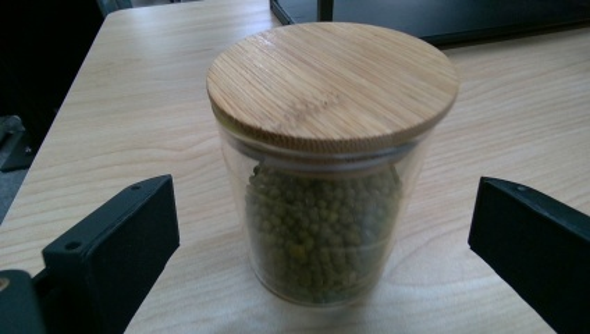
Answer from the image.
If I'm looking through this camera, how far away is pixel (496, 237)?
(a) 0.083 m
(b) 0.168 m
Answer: (a) 0.083 m
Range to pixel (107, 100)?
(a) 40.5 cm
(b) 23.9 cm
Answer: (b) 23.9 cm
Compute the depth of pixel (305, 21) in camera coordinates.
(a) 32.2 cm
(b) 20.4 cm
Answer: (a) 32.2 cm
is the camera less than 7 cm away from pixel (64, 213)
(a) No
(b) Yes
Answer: (a) No
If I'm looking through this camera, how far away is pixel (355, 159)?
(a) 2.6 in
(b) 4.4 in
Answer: (a) 2.6 in
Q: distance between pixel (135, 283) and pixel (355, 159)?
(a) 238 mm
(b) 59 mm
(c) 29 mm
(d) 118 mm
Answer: (b) 59 mm
